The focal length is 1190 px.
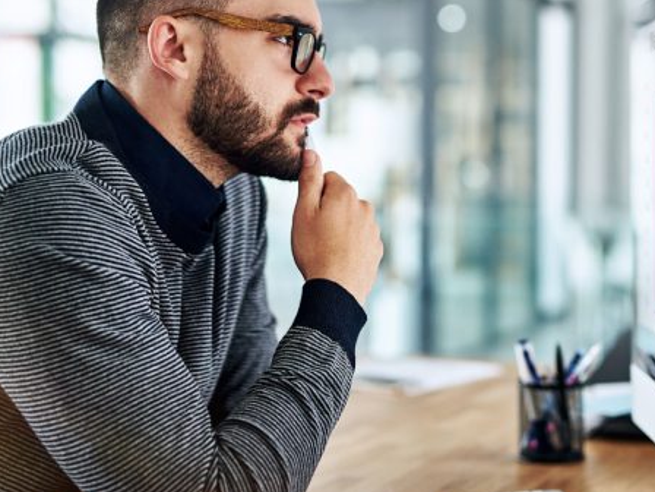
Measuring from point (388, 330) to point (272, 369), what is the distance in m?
4.49

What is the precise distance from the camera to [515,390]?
2.25 m

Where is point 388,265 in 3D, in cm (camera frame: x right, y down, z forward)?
(28, 9, 550)

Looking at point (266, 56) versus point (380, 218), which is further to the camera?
point (380, 218)

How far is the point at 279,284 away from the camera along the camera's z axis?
17.5ft

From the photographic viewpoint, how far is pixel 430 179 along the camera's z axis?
5.46 meters

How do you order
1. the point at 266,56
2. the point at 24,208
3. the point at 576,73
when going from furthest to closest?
the point at 576,73
the point at 266,56
the point at 24,208

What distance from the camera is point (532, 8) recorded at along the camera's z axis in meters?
6.14

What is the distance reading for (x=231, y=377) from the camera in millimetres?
1634

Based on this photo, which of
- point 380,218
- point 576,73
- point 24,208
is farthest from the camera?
point 576,73

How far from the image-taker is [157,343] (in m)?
1.09

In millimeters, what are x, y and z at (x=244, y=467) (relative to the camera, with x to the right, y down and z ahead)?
(-75, 201, 1080)

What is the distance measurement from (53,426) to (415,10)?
4.56 m

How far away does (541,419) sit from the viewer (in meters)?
1.68

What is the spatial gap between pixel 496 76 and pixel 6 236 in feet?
15.9

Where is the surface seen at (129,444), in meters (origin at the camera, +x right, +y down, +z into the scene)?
(-0.17, 0.17, 1.03)

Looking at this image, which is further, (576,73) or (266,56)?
(576,73)

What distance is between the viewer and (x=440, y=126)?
544 centimetres

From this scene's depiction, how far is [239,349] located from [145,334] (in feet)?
1.87

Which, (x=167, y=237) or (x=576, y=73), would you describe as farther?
(x=576, y=73)

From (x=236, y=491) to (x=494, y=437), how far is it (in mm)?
852

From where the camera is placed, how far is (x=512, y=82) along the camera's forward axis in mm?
5870

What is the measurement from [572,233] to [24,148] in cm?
532
